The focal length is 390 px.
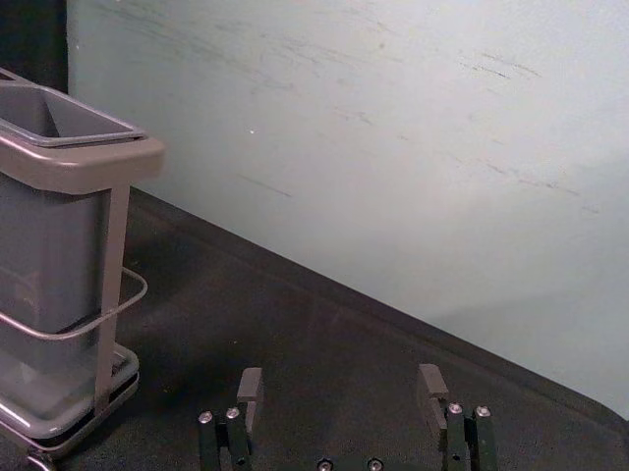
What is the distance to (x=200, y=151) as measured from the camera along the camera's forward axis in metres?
0.776

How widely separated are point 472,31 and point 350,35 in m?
0.182

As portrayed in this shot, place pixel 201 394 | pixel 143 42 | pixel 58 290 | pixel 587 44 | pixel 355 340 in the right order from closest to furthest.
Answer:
1. pixel 58 290
2. pixel 201 394
3. pixel 355 340
4. pixel 587 44
5. pixel 143 42

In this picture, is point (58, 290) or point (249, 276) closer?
point (58, 290)

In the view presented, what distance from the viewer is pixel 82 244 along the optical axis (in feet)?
0.548

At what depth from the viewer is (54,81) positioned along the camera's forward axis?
76.9 cm

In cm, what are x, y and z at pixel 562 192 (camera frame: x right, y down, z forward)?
(38.8, -6.8, 59.9)

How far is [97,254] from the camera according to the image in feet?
0.580

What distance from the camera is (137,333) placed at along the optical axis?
0.957 feet

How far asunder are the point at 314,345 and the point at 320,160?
1.427ft

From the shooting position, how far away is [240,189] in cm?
77.9

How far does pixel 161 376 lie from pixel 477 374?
0.283 metres

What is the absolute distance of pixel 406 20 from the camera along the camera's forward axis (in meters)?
0.579

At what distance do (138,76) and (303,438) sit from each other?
2.480 ft

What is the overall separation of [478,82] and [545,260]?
0.313m

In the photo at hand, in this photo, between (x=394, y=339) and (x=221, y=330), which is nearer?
(x=221, y=330)

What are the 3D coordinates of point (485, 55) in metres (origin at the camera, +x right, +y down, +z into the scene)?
(0.252, -0.267, 0.565)

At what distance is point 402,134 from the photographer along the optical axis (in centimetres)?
64.2

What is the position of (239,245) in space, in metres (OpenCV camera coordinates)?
(-0.084, 0.011, 0.436)

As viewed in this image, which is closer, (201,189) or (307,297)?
(307,297)

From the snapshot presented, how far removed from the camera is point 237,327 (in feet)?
1.075

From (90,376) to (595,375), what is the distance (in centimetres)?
80.5

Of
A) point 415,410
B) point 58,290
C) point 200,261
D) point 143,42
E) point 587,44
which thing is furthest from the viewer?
point 143,42
